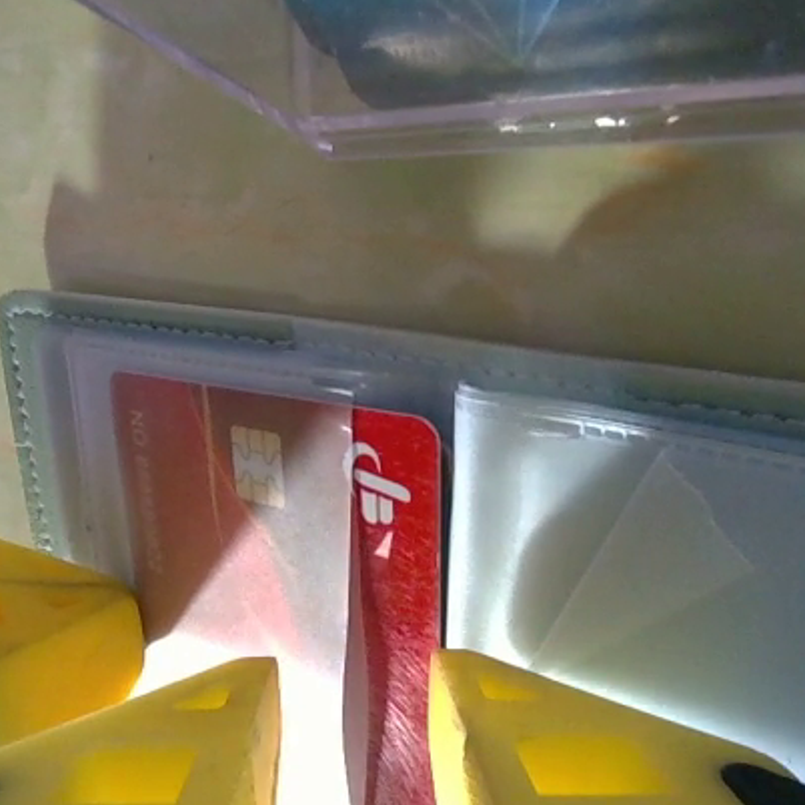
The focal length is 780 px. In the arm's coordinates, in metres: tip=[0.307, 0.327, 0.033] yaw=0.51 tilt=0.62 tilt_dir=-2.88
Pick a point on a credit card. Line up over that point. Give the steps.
Credit card: at (295, 545)
Spot straight below the gripper: (397, 648)
Gap right in the image ≈ -0.016 m
Gap up in the image ≈ 0.010 m
Image right, in the arm's axes = (cos(yaw), sin(yaw)) = (cos(0.51), sin(0.51)) = (0.873, 0.488)
Image up, in the arm's axes = (-sin(yaw), cos(yaw)) = (-0.488, 0.873)
Move = gap right * image right + gap up * image up = -0.016 * (0.873, 0.488) + 0.010 * (-0.488, 0.873) = (-0.019, 0.001) m
New position = tip + move = (0.307, 0.327) + (-0.019, 0.001) = (0.288, 0.328) m
Distance to move = sqrt((-0.019)^2 + 0.001^2) = 0.019 m
Already lined up (within 0.02 m)? 0.019 < 0.02, so yes
